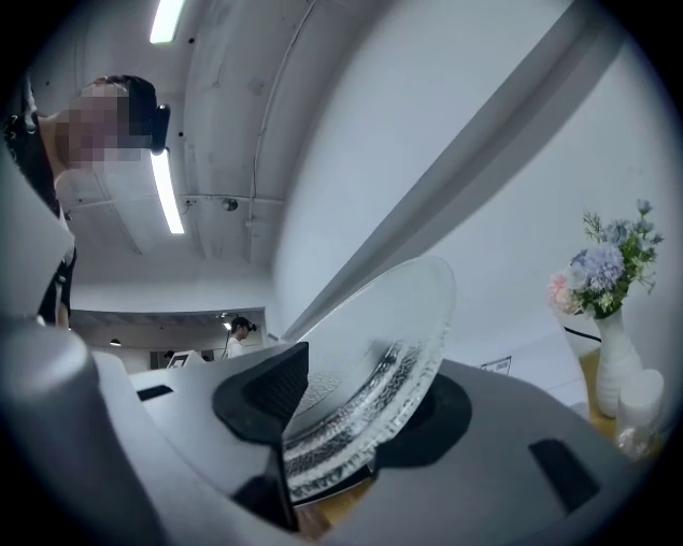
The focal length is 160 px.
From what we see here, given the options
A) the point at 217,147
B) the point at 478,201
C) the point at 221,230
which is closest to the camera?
the point at 478,201

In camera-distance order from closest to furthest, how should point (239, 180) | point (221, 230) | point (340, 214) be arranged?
point (340, 214) → point (239, 180) → point (221, 230)

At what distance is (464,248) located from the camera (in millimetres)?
500

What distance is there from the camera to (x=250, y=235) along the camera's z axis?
2.467m

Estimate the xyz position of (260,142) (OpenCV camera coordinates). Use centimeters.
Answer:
(-81.4, -131.3, 125.9)

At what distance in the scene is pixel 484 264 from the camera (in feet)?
1.449

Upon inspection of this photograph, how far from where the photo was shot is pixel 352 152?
77.1 cm

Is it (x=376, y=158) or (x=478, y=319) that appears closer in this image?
(x=478, y=319)

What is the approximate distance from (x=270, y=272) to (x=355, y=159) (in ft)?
9.750

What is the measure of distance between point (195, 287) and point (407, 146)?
352.0cm

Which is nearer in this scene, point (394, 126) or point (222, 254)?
point (394, 126)

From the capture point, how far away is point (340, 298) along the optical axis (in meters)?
1.213

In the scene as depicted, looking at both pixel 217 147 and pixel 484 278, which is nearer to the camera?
pixel 484 278

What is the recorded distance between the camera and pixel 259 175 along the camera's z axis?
5.555 ft

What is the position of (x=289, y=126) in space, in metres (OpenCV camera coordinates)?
(-0.551, -1.560, 1.317)

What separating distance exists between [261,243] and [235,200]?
1.088 meters

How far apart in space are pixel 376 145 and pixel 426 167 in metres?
0.317

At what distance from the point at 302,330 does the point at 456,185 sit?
205.7cm

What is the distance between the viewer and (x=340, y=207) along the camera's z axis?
89.0 cm

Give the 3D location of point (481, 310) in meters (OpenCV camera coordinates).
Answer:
(0.482, 0.131, 0.451)

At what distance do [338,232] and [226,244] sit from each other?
8.959 ft

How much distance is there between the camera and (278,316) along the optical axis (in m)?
2.651

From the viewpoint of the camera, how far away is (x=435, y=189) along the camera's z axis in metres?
0.528
